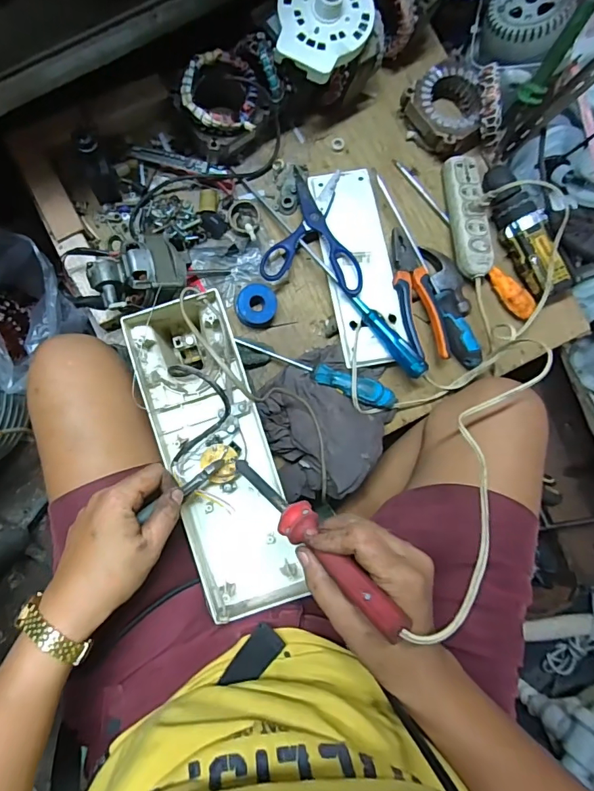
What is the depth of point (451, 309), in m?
0.603
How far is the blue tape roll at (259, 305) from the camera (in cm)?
60.0
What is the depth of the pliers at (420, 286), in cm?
60.3
